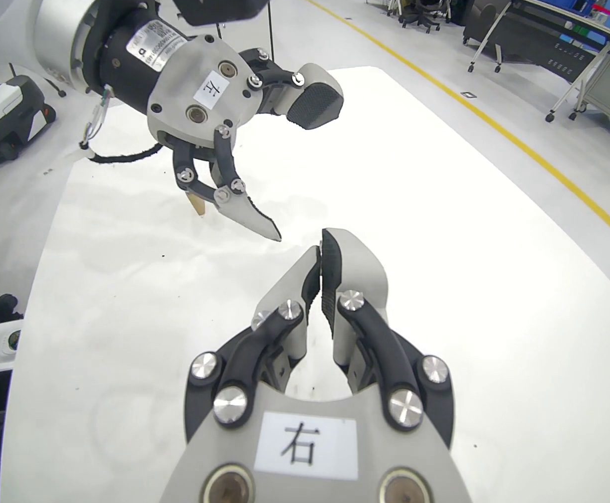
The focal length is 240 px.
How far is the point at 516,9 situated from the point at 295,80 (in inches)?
138.41

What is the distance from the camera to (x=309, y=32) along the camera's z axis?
316.8 centimetres

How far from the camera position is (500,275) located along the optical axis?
0.23m

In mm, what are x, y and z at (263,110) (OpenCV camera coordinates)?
(-36, -124, 202)

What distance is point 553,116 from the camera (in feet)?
5.93

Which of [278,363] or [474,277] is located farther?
[474,277]

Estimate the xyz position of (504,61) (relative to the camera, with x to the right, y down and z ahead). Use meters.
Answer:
(2.543, -2.417, 2.634)

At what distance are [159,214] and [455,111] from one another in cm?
249.7

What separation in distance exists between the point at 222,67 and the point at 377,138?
276 mm

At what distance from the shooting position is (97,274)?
0.834ft

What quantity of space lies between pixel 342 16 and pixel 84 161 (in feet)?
17.31

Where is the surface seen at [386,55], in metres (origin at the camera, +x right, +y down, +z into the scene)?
(1.010, -2.418, 2.712)

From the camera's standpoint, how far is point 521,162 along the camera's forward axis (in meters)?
1.52

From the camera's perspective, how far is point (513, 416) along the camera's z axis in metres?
0.16

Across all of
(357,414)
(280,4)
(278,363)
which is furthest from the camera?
(280,4)

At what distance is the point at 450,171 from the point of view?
1.020 ft

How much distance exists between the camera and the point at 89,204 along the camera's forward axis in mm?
319

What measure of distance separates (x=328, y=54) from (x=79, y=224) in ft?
11.37

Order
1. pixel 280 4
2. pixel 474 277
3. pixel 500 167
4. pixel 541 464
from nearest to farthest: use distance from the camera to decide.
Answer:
pixel 541 464 → pixel 474 277 → pixel 500 167 → pixel 280 4

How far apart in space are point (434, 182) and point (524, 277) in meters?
0.15

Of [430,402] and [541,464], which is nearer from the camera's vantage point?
[430,402]

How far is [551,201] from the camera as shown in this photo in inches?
51.96

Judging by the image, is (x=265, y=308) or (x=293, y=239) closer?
(x=265, y=308)
